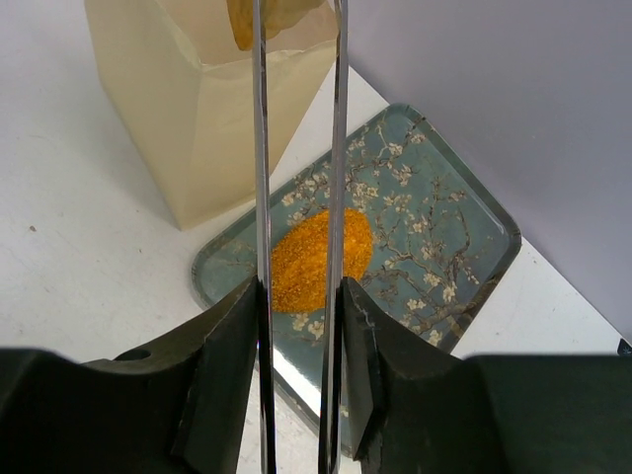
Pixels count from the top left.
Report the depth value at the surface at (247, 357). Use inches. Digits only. 5
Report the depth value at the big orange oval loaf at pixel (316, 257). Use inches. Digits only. 17
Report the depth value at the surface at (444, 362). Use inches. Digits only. 3
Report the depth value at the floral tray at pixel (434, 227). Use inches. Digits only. 23
